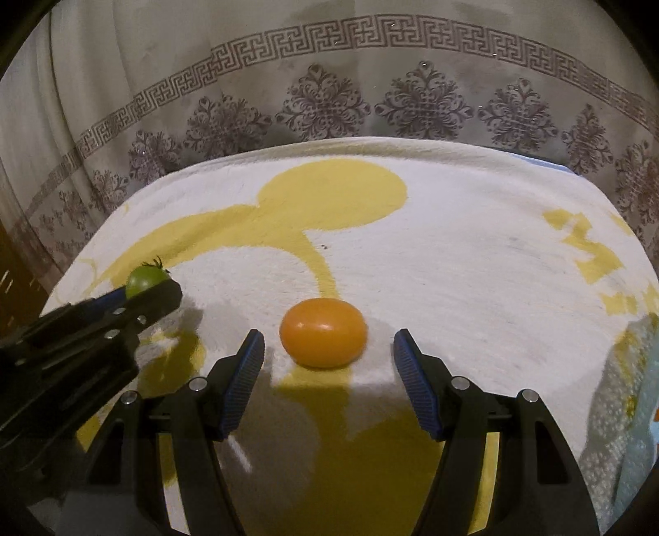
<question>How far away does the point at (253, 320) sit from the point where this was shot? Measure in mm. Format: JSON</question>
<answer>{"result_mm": 154}</answer>
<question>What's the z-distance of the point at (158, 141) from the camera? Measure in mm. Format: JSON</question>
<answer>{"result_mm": 372}</answer>
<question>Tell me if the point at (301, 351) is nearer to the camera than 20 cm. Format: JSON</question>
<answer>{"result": true}</answer>
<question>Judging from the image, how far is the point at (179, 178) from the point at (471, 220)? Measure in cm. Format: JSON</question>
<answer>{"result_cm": 39}</answer>
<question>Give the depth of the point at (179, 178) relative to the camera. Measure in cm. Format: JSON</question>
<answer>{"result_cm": 33}</answer>
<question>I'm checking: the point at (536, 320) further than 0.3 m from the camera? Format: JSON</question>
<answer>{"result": false}</answer>
